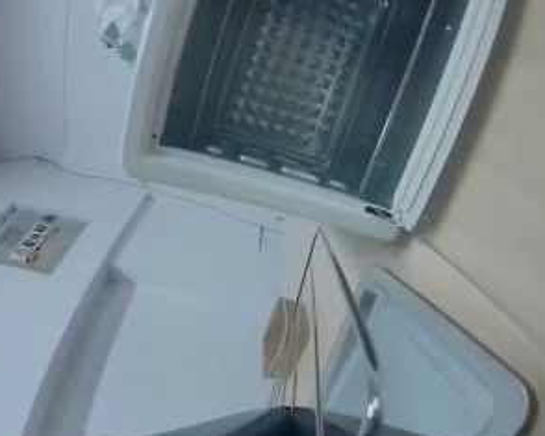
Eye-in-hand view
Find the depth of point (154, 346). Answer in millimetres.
about 1153 mm
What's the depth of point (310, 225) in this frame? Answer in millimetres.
about 602 mm
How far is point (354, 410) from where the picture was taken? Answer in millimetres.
about 259 mm
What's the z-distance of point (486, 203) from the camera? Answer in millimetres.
about 181 mm
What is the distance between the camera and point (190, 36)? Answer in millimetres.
about 202 mm
